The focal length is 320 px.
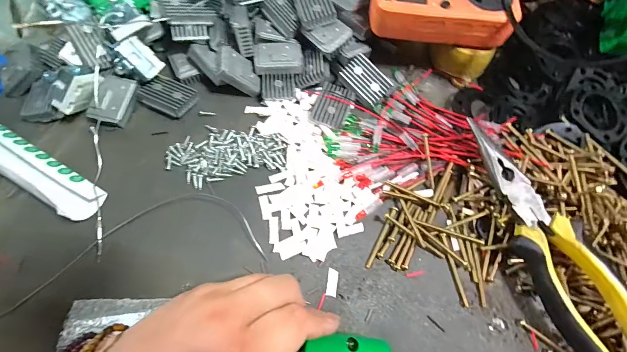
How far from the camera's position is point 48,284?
22.5 cm

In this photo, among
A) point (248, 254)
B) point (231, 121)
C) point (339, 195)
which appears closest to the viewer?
point (248, 254)

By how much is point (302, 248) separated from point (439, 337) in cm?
11.7

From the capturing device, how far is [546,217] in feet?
0.759

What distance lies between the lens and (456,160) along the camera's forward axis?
27.5 cm

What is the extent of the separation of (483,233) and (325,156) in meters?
0.146

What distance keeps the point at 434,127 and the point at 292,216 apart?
0.157 metres

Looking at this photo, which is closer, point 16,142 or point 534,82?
point 16,142

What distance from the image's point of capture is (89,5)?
0.993ft

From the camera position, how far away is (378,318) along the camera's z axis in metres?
0.233

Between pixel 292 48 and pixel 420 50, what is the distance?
0.149 m

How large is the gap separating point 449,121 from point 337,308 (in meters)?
0.197

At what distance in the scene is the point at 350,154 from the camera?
0.277 meters

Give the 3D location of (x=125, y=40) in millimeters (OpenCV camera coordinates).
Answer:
(-166, -120, 278)

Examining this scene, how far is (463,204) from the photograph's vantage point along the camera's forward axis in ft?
0.901

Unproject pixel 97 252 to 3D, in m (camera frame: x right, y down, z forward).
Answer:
(-0.163, 0.058, 0.239)

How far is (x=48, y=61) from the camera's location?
12.07 inches

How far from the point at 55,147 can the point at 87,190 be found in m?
0.059

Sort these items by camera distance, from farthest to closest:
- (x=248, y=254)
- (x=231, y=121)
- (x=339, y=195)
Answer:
1. (x=231, y=121)
2. (x=339, y=195)
3. (x=248, y=254)

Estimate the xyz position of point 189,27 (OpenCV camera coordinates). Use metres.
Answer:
(-0.116, -0.139, 0.295)

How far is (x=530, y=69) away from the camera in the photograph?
32.6cm

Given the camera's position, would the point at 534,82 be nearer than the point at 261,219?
No

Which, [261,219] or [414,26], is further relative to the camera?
[414,26]
